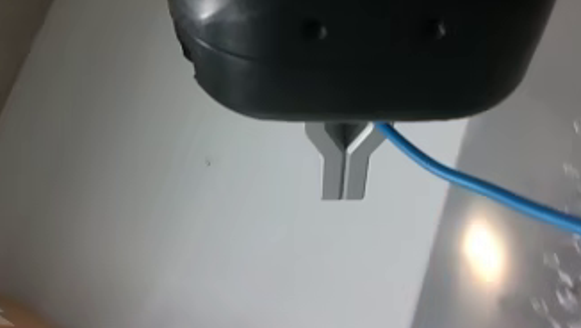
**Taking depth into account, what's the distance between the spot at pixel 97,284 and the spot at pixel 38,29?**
1.25 m

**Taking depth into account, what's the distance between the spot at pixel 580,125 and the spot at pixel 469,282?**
0.08 m

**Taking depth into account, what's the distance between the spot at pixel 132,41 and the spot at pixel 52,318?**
0.86 m

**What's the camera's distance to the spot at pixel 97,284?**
1.40 m

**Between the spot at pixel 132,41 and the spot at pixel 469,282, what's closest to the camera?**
the spot at pixel 469,282

